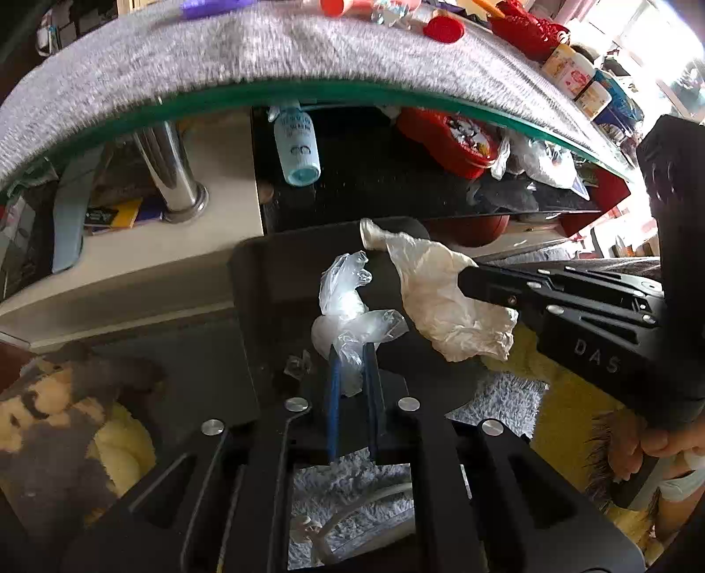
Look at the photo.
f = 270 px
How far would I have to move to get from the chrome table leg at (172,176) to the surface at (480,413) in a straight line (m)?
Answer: 0.602m.
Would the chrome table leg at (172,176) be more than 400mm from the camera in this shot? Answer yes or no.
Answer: No.
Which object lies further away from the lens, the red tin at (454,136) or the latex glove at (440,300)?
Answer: The red tin.
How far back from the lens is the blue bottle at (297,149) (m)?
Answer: 0.243m.
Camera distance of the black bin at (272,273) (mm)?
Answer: 214mm.
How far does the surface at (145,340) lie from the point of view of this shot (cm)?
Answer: 33.3cm.
